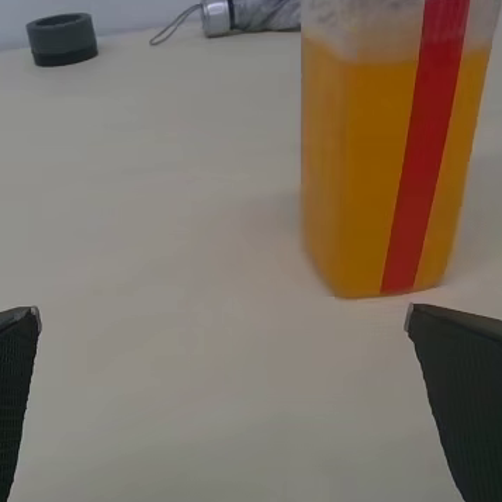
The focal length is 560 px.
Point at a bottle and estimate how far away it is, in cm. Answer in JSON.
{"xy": [400, 114], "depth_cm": 16.1}
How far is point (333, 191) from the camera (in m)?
0.18
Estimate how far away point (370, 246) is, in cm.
18.6
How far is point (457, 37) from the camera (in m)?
0.15
